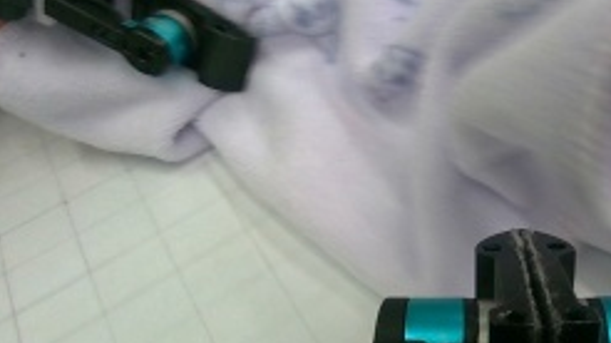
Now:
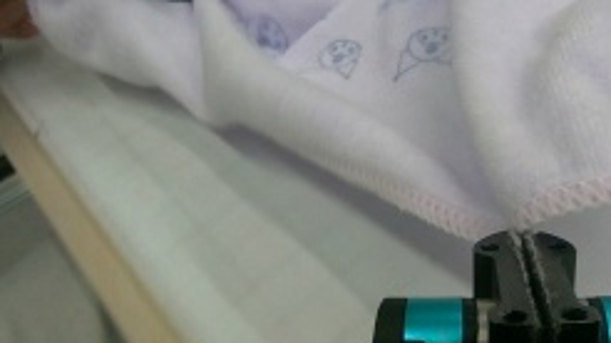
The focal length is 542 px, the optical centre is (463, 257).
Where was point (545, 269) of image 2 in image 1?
on the gripper
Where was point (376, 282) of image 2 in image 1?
out of view
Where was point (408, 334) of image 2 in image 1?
on the gripper
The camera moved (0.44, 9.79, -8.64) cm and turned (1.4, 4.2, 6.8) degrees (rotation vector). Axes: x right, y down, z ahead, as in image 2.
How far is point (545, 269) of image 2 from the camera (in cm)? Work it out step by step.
In image 1: it moves with the camera, so can't triangulate
Estimated depth ≈ 9.3 cm
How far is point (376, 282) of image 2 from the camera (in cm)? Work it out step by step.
In image 1: out of view, so can't triangulate
Estimated depth ≈ 17.6 cm
